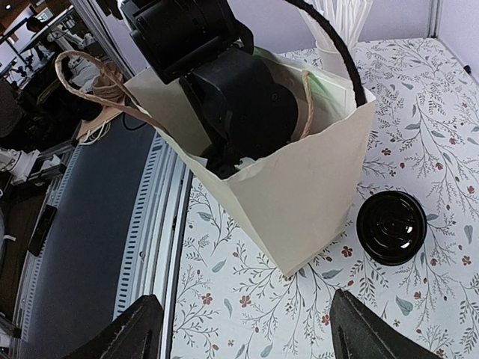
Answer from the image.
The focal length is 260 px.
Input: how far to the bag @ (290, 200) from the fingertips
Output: 4 inches
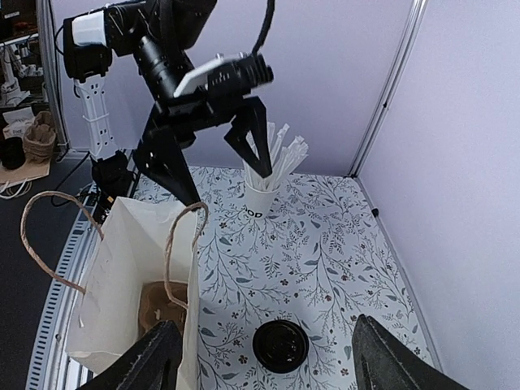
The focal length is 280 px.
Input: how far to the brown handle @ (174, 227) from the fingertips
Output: 11 inches
